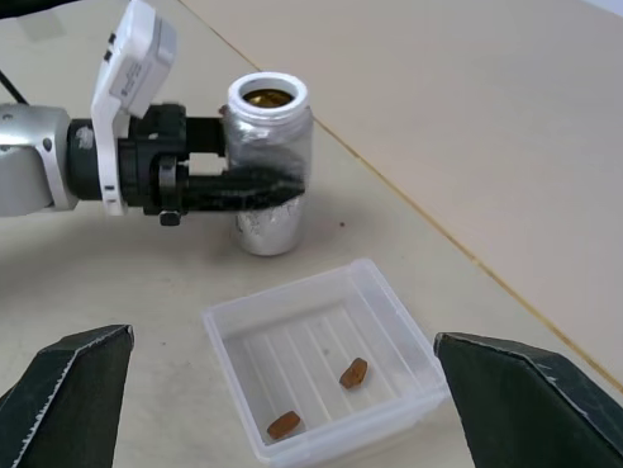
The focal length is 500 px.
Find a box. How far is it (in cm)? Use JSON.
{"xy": [288, 340], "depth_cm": 29.8}
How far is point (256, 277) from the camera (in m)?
0.336
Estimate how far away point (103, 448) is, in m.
0.086
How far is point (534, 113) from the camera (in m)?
0.447
